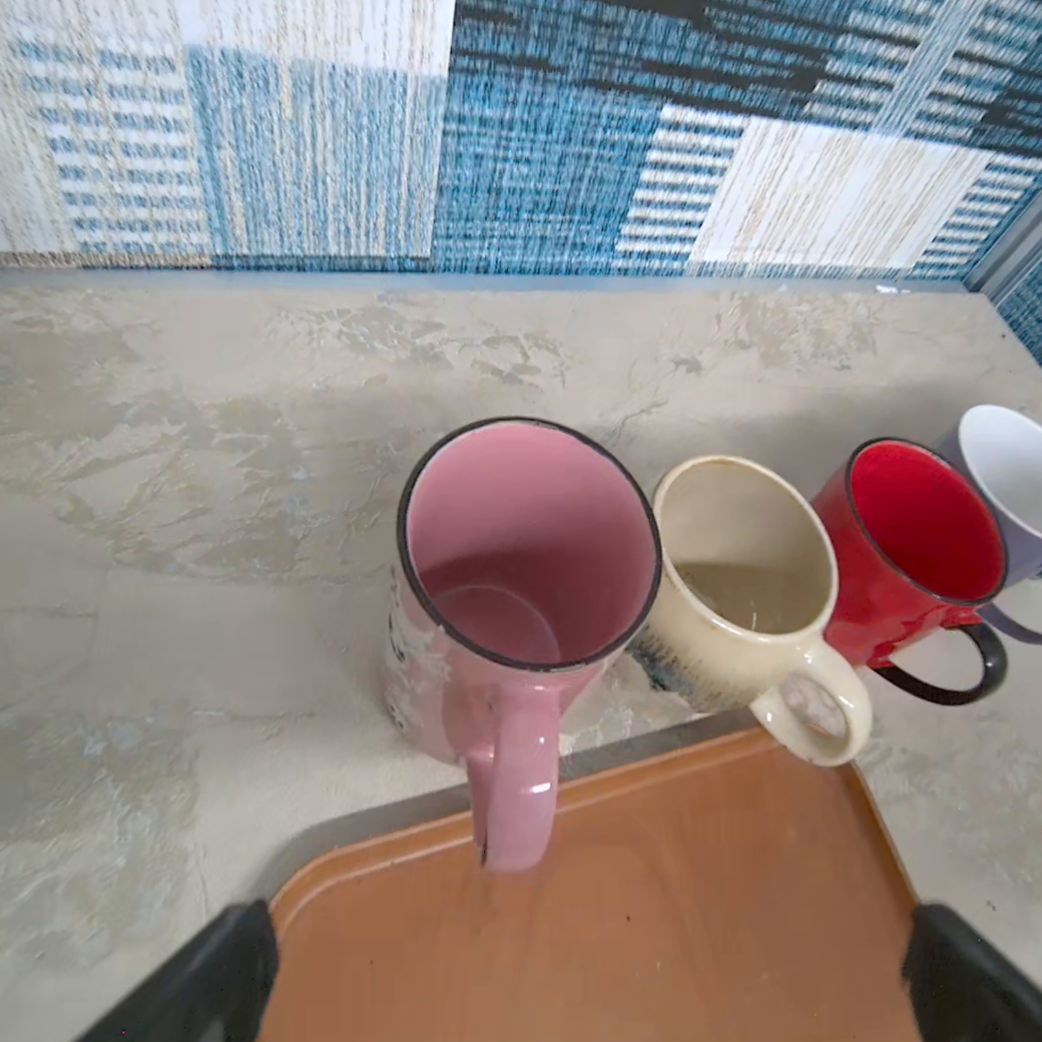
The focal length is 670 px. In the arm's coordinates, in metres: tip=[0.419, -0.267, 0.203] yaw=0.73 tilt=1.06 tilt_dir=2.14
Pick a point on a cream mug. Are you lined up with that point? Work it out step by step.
Cream mug: pixel (740, 559)
Going straight down, the gripper lands at: (439, 929)
Offset right in the picture ≈ 0.122 m
Offset up in the picture ≈ 0.143 m
Picture right, in the arm's axes = (cos(yaw), sin(yaw)) = (cos(0.73), sin(0.73)) = (0.745, 0.667)
Picture up, in the arm's axes = (-sin(yaw), cos(yaw)) = (-0.667, 0.745)
Move = offset right * picture right + offset up * picture up = 0.122 * (0.745, 0.667) + 0.143 * (-0.667, 0.745) = (-0.004, 0.188) m
Target = tip + move = (0.419, -0.267) + (-0.004, 0.188) = (0.415, -0.079) m
Length of the move = sqrt((-0.004)^2 + 0.188^2) = 0.188 m
Lined up (within 0.02 m)? 0.188 >= 0.02, so no
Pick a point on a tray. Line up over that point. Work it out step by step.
Tray: pixel (605, 1038)
Going straight down, the gripper lands at: (439, 929)
Offset right in the picture ≈ 0.064 m
Offset up in the picture ≈ -0.032 m
Picture right, in the arm's axes = (cos(yaw), sin(yaw)) = (cos(0.73), sin(0.73)) = (0.745, 0.667)
Picture up, in the arm's axes = (-sin(yaw), cos(yaw)) = (-0.667, 0.745)
Move = offset right * picture right + offset up * picture up = 0.064 * (0.745, 0.667) + (-0.032) * (-0.667, 0.745) = (0.069, 0.019) m
Target = tip + move = (0.419, -0.267) + (0.069, 0.019) = (0.488, -0.248) m
Length of the move = sqrt(0.069^2 + 0.019^2) = 0.072 m
Lined up before the move (within 0.02 m)? 0.072 >= 0.02, so no
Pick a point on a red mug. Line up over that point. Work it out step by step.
Red mug: pixel (914, 529)
Going straight down, the gripper lands at: (439, 929)
Offset right in the picture ≈ 0.233 m
Offset up in the picture ≈ 0.174 m
Picture right, in the arm's axes = (cos(yaw), sin(yaw)) = (cos(0.73), sin(0.73)) = (0.745, 0.667)
Picture up, in the arm's axes = (-sin(yaw), cos(yaw)) = (-0.667, 0.745)
Move = offset right * picture right + offset up * picture up = 0.233 * (0.745, 0.667) + 0.174 * (-0.667, 0.745) = (0.058, 0.285) m
Target = tip + move = (0.419, -0.267) + (0.058, 0.285) = (0.477, 0.018) m
Length of the move = sqrt(0.058^2 + 0.285^2) = 0.291 m
Lined up before the move (within 0.02 m)? 0.291 >= 0.02, so no
